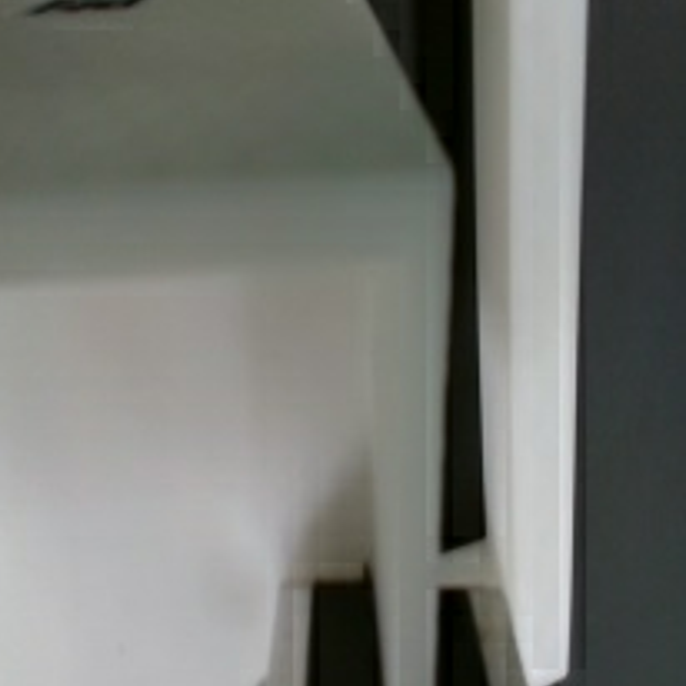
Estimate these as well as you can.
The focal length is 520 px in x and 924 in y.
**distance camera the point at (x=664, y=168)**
17.8 cm or so.

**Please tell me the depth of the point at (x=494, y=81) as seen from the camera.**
Depth: 15.2 cm.

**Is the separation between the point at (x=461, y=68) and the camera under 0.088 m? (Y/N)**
N.

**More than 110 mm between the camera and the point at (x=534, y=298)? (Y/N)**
Y.

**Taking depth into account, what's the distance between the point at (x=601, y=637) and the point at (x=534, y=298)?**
Around 11.9 cm, point to point.

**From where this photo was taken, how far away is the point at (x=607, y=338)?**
It's 19.2 cm away.

